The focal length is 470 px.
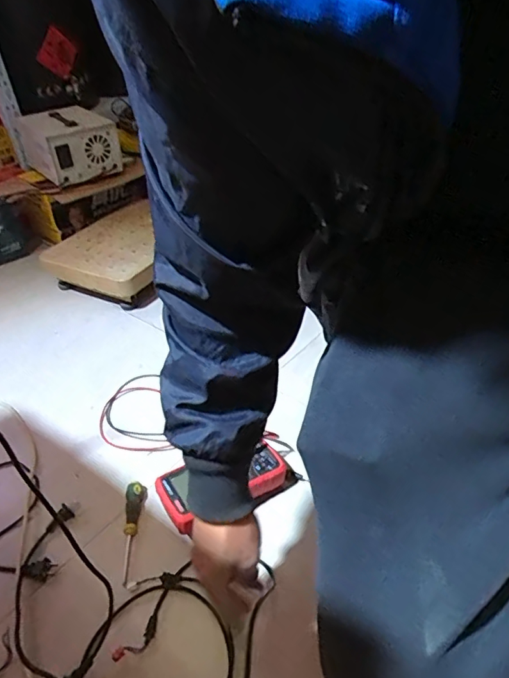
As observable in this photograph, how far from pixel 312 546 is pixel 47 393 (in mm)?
580

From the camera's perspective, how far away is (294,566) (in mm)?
636

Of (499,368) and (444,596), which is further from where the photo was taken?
(499,368)

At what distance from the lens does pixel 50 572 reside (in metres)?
0.638

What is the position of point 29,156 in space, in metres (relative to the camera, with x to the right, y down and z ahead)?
(-0.703, -0.569, 1.474)

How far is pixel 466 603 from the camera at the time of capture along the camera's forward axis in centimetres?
27.1

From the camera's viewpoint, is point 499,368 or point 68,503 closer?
point 499,368

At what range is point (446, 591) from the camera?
0.275 metres

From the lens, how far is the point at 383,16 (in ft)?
0.585

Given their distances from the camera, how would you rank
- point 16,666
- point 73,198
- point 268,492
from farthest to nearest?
1. point 73,198
2. point 268,492
3. point 16,666

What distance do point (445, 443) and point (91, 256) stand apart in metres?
1.053

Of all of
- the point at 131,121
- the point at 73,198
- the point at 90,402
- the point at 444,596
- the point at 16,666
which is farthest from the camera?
the point at 131,121

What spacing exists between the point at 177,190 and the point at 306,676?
0.556m

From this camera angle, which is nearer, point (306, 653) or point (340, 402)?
point (340, 402)

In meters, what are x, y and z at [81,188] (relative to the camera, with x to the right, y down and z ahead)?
(-0.477, -0.413, 1.302)

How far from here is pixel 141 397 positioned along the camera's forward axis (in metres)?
0.930

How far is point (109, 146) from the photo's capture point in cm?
131.4

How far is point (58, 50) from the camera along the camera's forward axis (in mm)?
1375

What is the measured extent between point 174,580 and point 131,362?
48.7 centimetres

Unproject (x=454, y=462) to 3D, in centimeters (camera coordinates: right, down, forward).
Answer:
(12.4, 7.7, 29.6)

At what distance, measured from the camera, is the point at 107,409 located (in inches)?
35.03

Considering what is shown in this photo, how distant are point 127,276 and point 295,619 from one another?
807 mm

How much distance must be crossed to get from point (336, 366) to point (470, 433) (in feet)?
0.336
